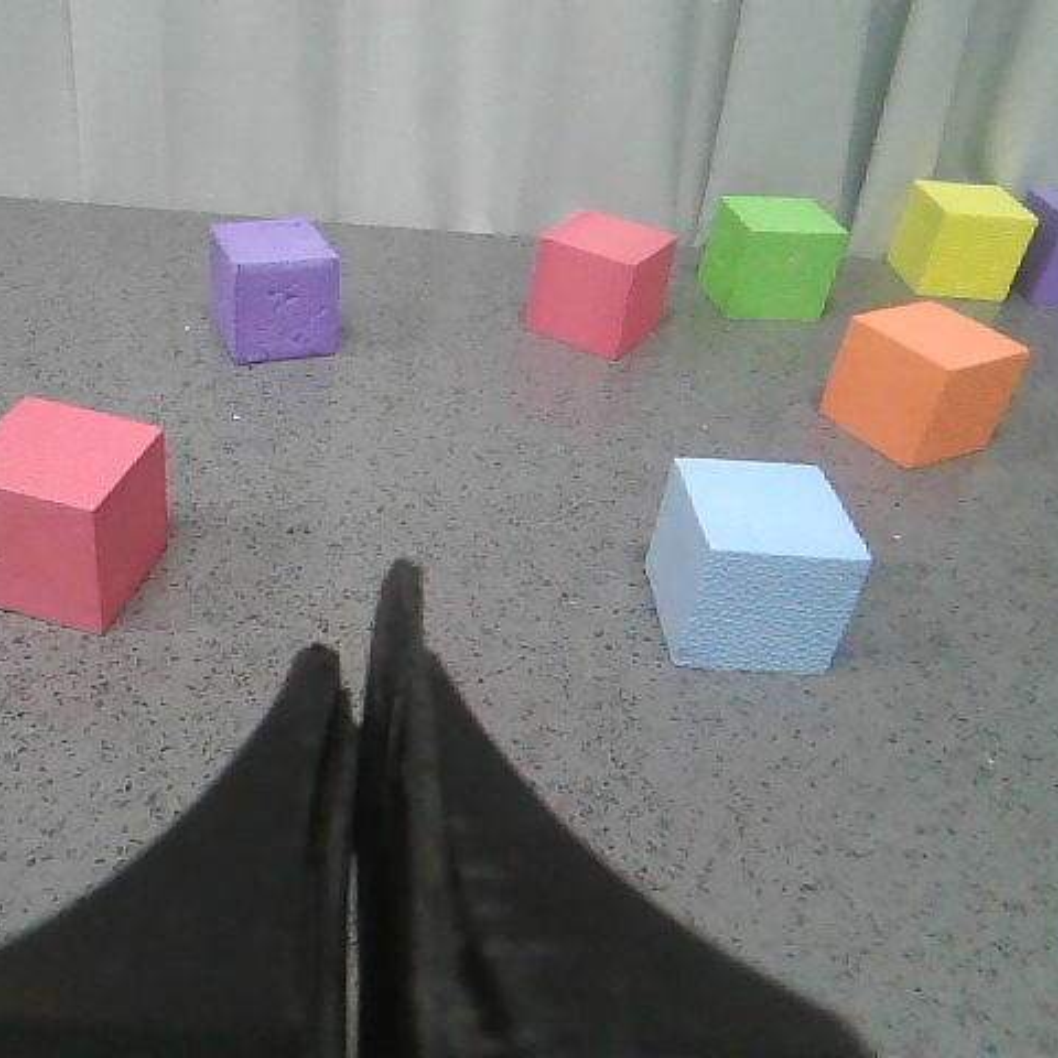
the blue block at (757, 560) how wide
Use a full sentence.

The real width of the blue block at (757, 560) is roughly 9.0 centimetres.

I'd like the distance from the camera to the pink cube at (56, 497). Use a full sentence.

In this image, the depth of the pink cube at (56, 497) is roughly 38.9 centimetres.

